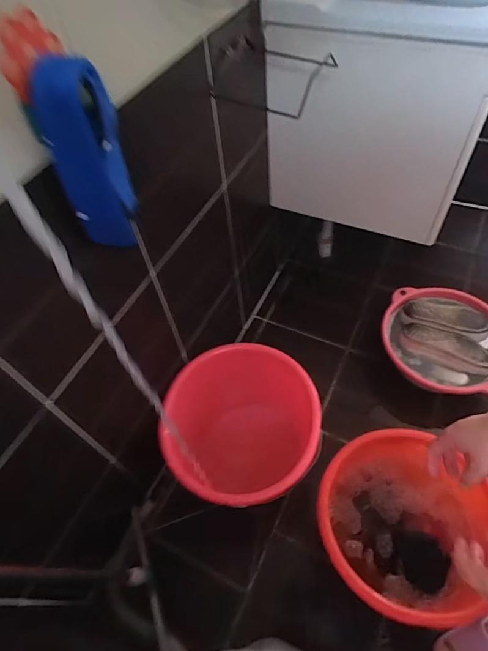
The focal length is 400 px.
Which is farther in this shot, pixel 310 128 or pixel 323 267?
pixel 323 267

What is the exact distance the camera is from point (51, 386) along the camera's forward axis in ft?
2.018

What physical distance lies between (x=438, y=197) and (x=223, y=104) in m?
0.605

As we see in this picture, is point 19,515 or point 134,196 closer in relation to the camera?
point 134,196

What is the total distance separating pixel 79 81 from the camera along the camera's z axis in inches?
17.14

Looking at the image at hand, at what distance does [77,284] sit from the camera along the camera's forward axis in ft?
1.201

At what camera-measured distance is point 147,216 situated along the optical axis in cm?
85.8

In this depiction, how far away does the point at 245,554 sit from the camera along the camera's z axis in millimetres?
1064

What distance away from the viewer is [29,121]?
1.457 feet

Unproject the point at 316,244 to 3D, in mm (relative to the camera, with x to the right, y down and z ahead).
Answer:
(277, -310, 1514)

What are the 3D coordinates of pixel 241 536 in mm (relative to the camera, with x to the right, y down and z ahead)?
(-6, 579, 1088)

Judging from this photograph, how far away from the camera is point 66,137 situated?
0.461m

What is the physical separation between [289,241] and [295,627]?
1.152m

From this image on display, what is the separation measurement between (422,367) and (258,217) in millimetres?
679

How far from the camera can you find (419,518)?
86.3 cm

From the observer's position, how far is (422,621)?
0.677 metres

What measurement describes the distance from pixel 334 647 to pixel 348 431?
21.23 inches

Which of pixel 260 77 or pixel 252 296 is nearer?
pixel 260 77

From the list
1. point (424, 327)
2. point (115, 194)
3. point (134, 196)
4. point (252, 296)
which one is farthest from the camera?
point (252, 296)

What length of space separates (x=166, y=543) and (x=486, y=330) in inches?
42.72

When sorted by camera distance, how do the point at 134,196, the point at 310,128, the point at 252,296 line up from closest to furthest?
the point at 134,196 → the point at 310,128 → the point at 252,296

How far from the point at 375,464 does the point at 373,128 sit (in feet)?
2.590

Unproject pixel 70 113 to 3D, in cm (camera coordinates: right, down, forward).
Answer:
(-19.5, -23.8, 44.6)
